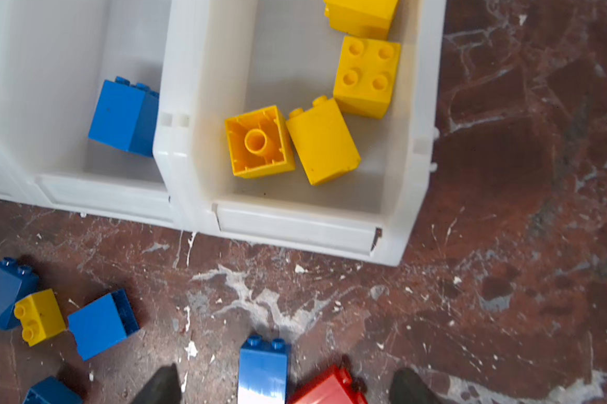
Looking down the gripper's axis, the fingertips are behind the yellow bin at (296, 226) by 10 centimeters.
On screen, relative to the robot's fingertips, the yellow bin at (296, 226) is higher.
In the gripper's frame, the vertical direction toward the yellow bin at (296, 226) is down.
